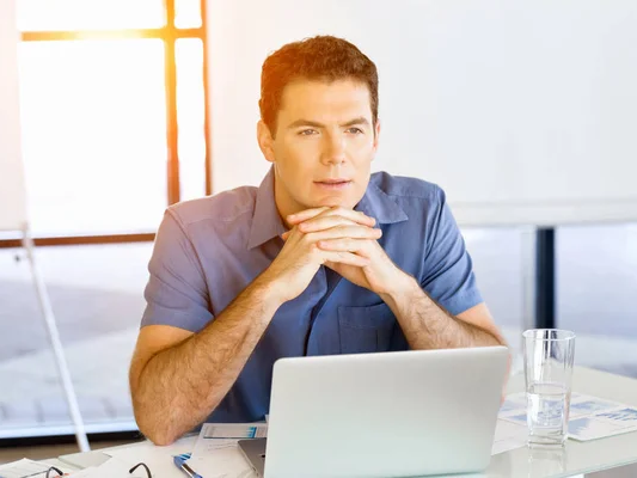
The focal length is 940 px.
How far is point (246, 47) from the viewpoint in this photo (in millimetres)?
2994

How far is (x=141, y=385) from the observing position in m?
1.57

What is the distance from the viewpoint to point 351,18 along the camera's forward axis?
3.04 metres

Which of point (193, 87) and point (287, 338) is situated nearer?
point (287, 338)

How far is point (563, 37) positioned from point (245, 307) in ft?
6.62

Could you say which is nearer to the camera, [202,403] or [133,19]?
[202,403]

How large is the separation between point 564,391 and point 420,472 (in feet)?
0.86

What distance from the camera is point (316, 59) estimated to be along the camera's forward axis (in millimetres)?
1753

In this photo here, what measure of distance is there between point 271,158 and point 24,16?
155 cm

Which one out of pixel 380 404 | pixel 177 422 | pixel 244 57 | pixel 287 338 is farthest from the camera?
pixel 244 57

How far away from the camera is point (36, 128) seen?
309cm

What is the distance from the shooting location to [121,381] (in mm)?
4225

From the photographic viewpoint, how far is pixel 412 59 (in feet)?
10.1

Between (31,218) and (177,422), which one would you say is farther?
(31,218)

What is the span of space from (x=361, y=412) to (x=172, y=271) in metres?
0.69

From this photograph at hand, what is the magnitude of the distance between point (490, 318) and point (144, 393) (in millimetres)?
703

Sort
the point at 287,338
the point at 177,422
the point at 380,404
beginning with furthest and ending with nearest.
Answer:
the point at 287,338
the point at 177,422
the point at 380,404

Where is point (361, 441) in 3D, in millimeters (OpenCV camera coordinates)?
(53, 251, 1159)

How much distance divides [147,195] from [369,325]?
5.47 feet

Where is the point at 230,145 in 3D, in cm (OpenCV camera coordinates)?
(-29, -30, 302)

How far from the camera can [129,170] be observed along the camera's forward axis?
325cm

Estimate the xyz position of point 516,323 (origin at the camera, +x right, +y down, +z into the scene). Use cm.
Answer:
(119, 51, 564)

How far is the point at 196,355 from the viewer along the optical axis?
155cm
